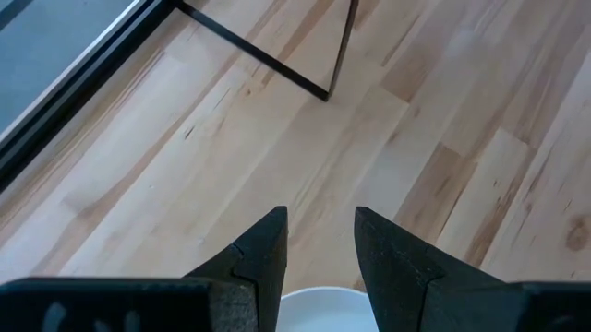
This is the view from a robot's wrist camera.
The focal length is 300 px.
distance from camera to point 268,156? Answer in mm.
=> 295
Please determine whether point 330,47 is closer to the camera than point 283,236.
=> Nope
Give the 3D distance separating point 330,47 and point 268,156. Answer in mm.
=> 140
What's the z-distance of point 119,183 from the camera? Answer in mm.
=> 285
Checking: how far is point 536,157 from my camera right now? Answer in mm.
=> 299
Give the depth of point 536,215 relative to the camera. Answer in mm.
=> 285
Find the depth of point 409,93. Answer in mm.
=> 314
